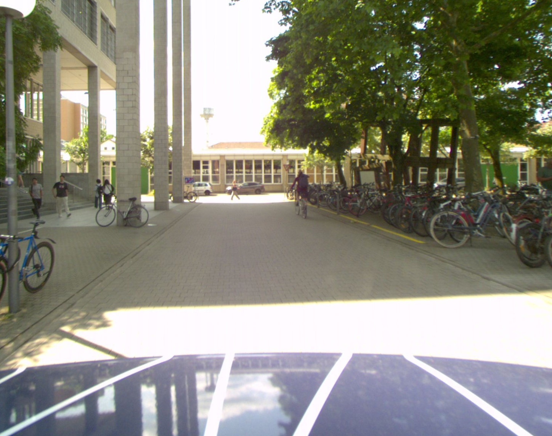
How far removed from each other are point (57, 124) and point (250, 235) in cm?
1211

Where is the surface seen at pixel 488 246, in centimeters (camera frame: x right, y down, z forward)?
(458, 56, 847)

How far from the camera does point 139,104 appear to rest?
10869 millimetres

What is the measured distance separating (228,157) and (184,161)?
2040 centimetres

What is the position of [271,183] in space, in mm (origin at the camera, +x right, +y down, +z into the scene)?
(-770, -4307, 43332)

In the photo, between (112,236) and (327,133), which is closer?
(112,236)

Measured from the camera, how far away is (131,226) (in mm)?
10786

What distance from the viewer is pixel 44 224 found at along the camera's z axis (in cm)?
1244

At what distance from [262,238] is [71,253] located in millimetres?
4849

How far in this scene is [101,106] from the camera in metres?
20.6

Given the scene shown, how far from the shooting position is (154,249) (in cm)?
817

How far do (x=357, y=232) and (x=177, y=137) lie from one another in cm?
1465

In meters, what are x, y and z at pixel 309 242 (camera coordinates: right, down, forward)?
(0.78, 0.60, 9.26)

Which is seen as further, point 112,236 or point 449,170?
point 449,170

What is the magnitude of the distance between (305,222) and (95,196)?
15060mm

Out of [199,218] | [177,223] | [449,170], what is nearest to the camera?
[177,223]

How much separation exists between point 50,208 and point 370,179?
22.1 meters

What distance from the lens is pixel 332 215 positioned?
14772 millimetres

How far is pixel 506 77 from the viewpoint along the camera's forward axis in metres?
15.4

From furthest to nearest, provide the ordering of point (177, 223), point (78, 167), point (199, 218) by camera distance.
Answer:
point (78, 167)
point (199, 218)
point (177, 223)

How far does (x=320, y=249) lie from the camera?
840 cm

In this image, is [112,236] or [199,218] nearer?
[112,236]

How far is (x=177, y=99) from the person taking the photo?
20797mm
